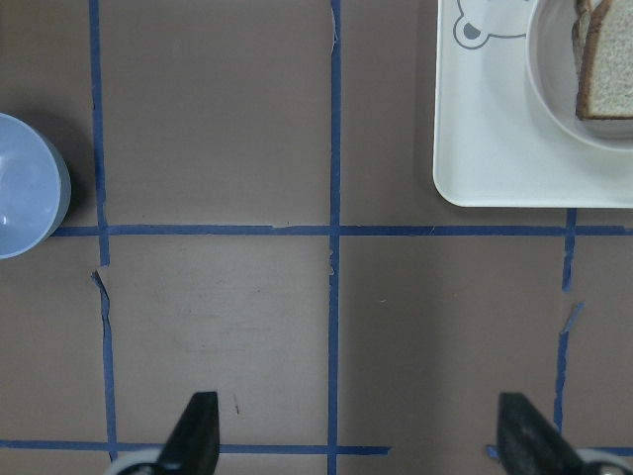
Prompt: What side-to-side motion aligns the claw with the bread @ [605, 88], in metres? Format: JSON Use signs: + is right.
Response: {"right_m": 0.25}

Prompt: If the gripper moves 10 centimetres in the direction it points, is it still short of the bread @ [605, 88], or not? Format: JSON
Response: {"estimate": true}

